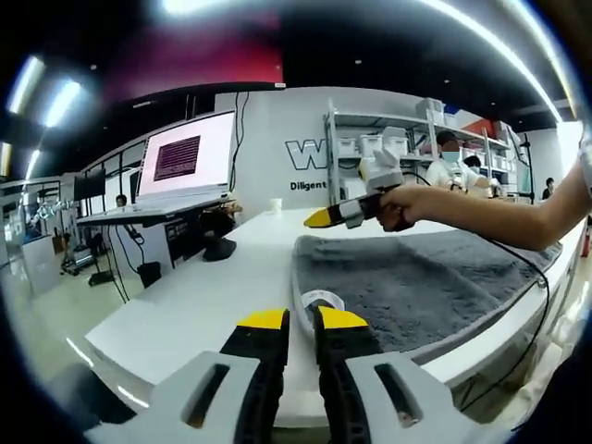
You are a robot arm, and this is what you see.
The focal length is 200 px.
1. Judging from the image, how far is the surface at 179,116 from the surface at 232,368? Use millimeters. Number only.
4214
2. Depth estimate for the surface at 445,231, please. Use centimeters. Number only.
40.9
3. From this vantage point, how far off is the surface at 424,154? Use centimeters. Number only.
246.0
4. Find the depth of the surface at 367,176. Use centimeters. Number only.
30.2
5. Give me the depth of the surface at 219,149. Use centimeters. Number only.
45.4
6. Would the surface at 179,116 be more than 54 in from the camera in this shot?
Yes
